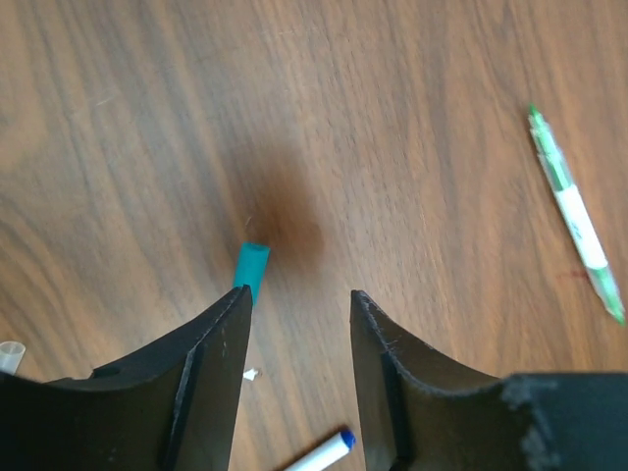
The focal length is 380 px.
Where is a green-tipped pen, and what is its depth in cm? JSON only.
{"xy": [550, 154], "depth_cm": 18.4}
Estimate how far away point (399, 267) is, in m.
0.19
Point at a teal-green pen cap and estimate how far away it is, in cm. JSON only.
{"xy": [253, 254], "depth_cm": 17.5}
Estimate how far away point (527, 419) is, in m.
0.03
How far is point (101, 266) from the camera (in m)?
0.17
